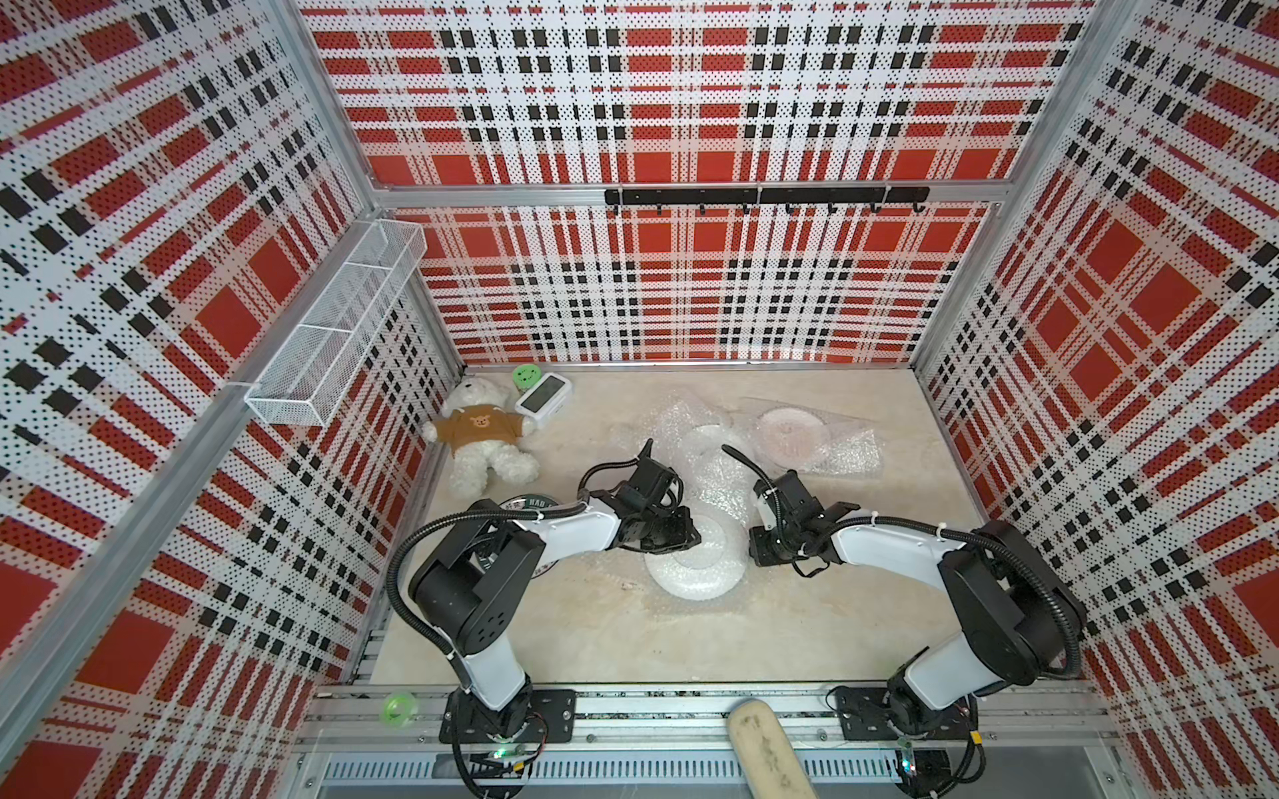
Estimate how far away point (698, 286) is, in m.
1.120
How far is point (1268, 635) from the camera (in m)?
0.550
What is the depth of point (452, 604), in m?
0.470
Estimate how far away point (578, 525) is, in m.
0.588
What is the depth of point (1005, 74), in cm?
78.6
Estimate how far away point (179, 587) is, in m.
0.566
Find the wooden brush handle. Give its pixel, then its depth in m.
(771, 765), 0.672 m
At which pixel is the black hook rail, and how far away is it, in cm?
(745, 200), 91.1 cm
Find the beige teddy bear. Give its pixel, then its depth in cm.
(485, 434), 101.3 cm
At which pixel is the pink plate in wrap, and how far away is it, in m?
(793, 438), 1.085 m
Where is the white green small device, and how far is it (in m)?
(538, 403), 1.095 m
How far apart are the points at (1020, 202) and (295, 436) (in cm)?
130.2
